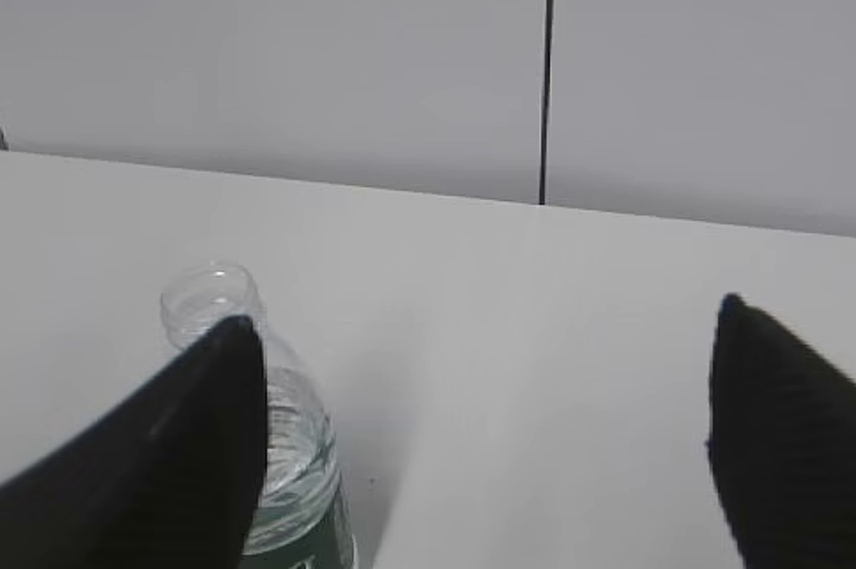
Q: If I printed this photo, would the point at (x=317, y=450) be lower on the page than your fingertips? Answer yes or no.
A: Yes.
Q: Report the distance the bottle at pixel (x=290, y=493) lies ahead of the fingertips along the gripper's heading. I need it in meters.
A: 0.131m.
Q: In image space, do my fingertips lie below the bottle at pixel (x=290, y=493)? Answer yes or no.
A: No.
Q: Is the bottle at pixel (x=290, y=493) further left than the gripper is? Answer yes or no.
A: Yes.
